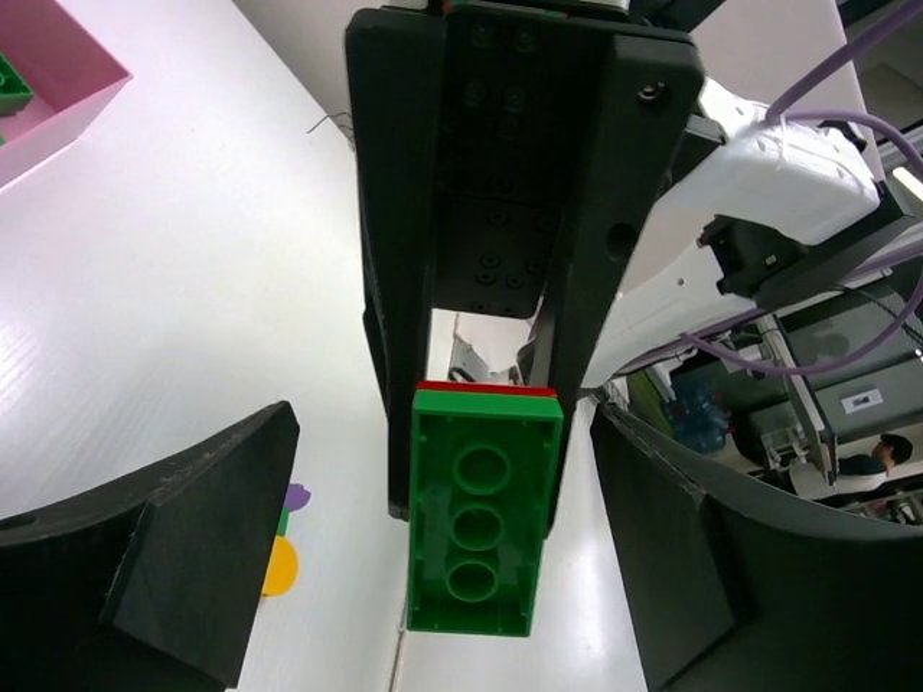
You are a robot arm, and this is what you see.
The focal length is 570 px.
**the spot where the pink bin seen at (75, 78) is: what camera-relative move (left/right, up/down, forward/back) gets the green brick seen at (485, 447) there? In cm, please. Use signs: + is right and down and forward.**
-27.0, -20.4, 25.9

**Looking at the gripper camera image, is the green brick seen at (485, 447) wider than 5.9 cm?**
no

